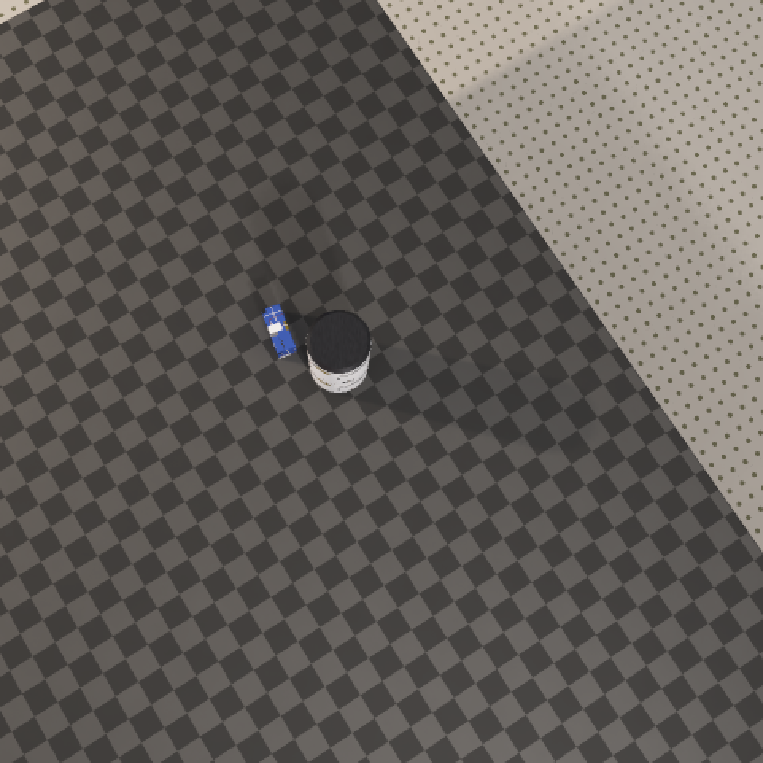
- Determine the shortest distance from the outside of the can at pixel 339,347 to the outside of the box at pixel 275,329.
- approximately 0.7 inches
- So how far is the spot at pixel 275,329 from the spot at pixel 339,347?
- approximately 4.8 inches
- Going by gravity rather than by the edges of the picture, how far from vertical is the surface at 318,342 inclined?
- approximately 88 deg
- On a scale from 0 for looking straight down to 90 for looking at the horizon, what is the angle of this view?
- approximately 11 deg
